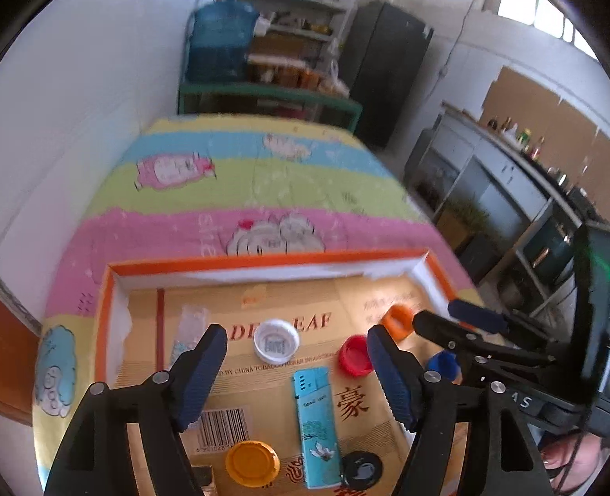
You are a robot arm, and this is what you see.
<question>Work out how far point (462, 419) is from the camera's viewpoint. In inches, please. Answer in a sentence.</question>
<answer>I'd estimate 2.2 in.</answer>
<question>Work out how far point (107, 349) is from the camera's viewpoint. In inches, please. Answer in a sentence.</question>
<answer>I'd estimate 4.1 in.</answer>
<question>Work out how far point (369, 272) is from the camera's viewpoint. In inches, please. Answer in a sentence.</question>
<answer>I'd estimate 9.2 in.</answer>
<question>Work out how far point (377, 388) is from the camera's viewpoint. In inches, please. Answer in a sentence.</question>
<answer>I'd estimate 6.0 in.</answer>
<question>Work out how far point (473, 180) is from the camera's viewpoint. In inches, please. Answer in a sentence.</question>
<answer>I'd estimate 45.9 in.</answer>
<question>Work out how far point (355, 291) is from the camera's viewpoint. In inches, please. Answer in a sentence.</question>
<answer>I'd estimate 8.5 in.</answer>
